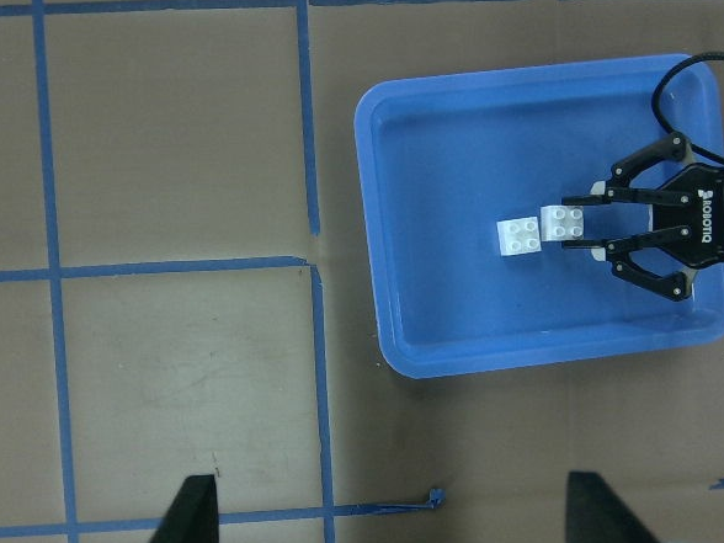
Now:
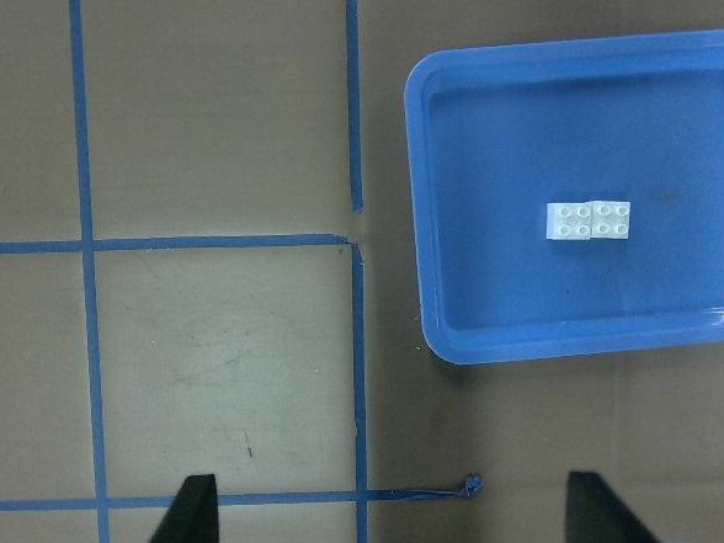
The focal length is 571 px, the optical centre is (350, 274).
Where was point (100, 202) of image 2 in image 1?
[67, 232]
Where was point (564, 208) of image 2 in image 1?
[512, 225]
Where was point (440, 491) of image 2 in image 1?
[405, 504]
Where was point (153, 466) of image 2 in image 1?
[122, 489]
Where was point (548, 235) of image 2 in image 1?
[501, 252]
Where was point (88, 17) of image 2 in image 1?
[53, 58]
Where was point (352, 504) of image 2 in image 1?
[320, 520]
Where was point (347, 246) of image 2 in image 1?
[307, 268]
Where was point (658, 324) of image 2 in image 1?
[606, 333]
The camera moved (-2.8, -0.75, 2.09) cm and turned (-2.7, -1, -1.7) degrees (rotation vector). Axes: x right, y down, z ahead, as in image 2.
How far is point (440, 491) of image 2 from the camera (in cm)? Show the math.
Match in image 1: (405, 504)
Lens distortion: small
Corrected for the turn = (405, 504) rotated by (2.7, 1, 1.7) degrees = (408, 475)
Shift in x = 408 - 440 = -32 px
Pixels from centre = 408 - 350 = 58 px
Depth = (focal length * move right - pixels from centre * move ahead) / shift = (571 * (-2.8) - 58 * 2.09) / (-32) = (-1598.8 - 121.22) / (-32) = -1720.02 / (-32) = 53.8 cm
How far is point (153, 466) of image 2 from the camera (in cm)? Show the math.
Match in image 1: (122, 489)
Lens distortion: small
Corrected for the turn = (122, 489) rotated by (2.7, 1, 1.7) degrees = (131, 451)
Shift in x = 131 - 153 = -22 px
Pixels from centre = 131 - 350 = -219 px
Depth = (focal length * move right - pixels from centre * move ahead) / shift = (571 * (-2.8) - (-219) * 2.09) / (-22) = (-1598.8 - (-457.71)) / (-22) = -1141.09 / (-22) = 51.9 cm
